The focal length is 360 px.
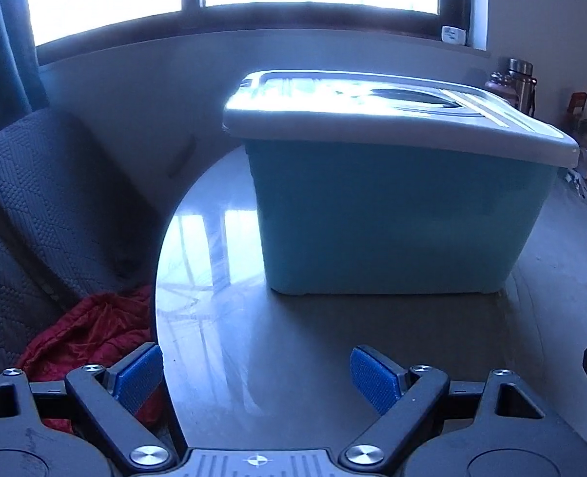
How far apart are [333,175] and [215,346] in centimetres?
17.6

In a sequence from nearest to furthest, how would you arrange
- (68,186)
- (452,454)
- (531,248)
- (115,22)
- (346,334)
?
(452,454) → (346,334) → (531,248) → (68,186) → (115,22)

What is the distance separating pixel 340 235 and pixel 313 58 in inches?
24.62

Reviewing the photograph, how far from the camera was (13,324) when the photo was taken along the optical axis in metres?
0.500

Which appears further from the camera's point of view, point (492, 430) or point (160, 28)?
point (160, 28)

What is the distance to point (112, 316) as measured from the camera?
24.83 inches

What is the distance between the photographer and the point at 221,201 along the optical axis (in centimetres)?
53.4

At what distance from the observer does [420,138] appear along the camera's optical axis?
234mm

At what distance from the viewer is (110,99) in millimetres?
802

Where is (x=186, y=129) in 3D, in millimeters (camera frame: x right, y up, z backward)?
(-261, 276, -859)

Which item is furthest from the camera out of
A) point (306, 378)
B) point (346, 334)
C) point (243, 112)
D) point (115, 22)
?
point (115, 22)

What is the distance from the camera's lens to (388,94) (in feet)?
1.082

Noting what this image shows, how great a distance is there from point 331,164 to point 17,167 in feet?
2.156

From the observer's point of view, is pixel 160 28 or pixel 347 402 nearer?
pixel 347 402

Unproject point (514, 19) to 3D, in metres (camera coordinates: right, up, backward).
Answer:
(0.571, 0.554, -0.673)

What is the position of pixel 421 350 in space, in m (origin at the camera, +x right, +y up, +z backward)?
(0.116, -0.097, -0.301)

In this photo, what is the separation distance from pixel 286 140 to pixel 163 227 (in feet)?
2.676

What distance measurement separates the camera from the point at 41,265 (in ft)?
1.880

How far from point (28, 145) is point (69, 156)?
0.126 m

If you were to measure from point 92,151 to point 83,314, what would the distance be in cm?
44.5

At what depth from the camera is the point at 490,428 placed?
0.207 ft

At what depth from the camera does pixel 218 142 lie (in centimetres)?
88.3

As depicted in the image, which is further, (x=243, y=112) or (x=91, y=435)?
(x=243, y=112)
